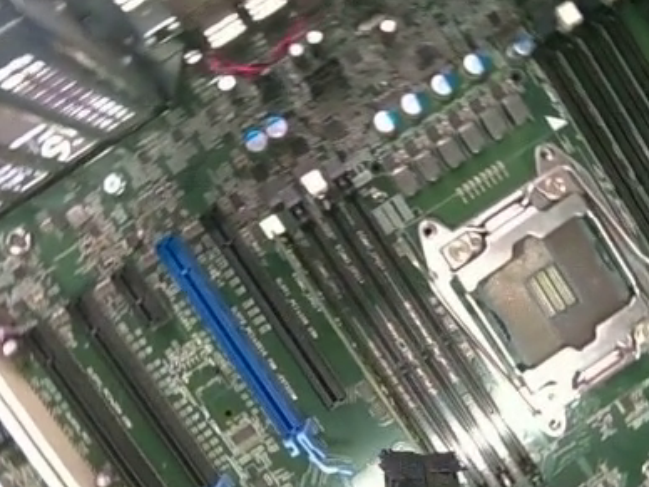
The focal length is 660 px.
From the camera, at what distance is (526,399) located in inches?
10.01

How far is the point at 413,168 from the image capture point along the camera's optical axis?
0.258m

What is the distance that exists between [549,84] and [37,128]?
18.4 centimetres

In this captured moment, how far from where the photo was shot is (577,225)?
254 millimetres

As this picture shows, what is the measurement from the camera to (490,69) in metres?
0.258

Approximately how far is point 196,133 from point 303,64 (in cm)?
4.9

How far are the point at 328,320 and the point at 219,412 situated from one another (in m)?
0.057

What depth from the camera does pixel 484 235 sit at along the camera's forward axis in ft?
0.831

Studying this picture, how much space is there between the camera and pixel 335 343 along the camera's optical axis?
0.858 ft

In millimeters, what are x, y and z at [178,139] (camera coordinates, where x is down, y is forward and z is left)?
(-40, 265, 56)

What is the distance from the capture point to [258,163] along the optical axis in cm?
26.3

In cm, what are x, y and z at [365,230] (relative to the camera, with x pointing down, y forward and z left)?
(-0.5, 25.6, -1.6)

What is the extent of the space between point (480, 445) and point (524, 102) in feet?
0.449

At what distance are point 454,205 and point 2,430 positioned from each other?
0.196m

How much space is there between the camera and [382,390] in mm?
258

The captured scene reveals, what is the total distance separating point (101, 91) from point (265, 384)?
0.384ft

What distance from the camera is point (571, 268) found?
0.833 feet

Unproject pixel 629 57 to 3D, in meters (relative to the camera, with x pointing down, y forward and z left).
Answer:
(-0.073, 0.251, -0.120)
